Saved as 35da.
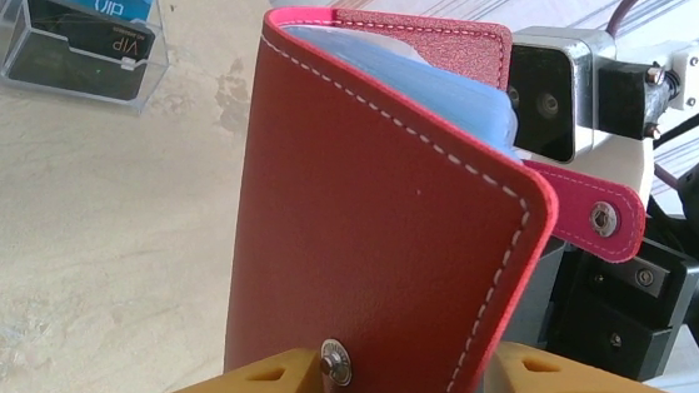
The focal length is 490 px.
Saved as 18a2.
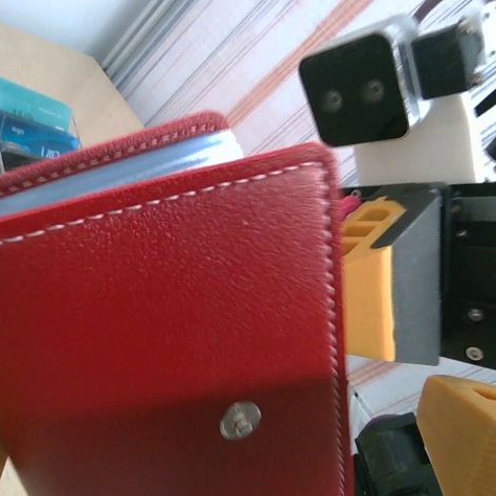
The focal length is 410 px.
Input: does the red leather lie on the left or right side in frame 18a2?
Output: left
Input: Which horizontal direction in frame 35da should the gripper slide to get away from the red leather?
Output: left
